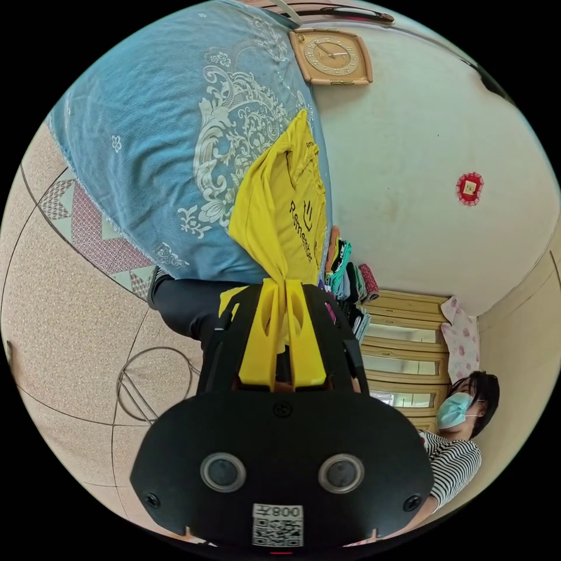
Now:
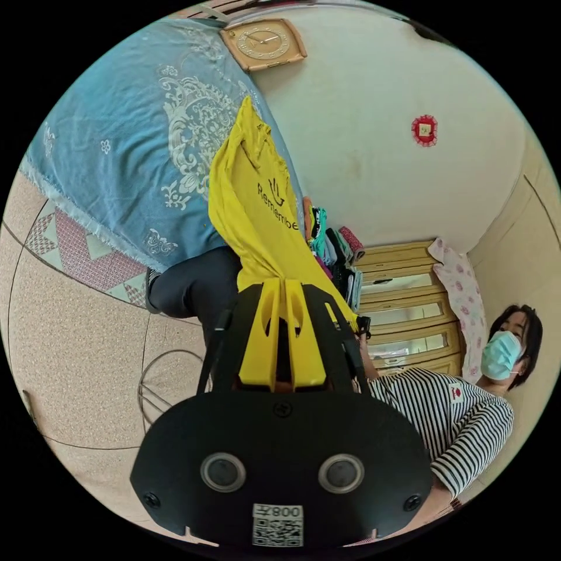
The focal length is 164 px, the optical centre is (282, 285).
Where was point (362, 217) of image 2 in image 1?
[385, 260]
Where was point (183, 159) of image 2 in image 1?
[209, 182]
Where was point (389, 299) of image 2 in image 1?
[390, 347]
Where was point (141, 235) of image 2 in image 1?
[152, 245]
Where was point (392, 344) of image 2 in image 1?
[379, 392]
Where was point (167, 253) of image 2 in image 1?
[177, 266]
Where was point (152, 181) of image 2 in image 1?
[168, 198]
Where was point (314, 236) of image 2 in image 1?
[333, 270]
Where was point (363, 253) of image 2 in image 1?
[376, 296]
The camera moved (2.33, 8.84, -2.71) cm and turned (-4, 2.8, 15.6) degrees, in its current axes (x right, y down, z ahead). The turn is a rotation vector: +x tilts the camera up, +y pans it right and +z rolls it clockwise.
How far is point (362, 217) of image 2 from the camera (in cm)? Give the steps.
Same point in image 1: (385, 260)
Lens distortion: too large to triangulate
Depth ≈ 158.8 cm
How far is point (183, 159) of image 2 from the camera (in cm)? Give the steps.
Same point in image 1: (209, 182)
Lens distortion: too large to triangulate
Depth ≈ 18.9 cm
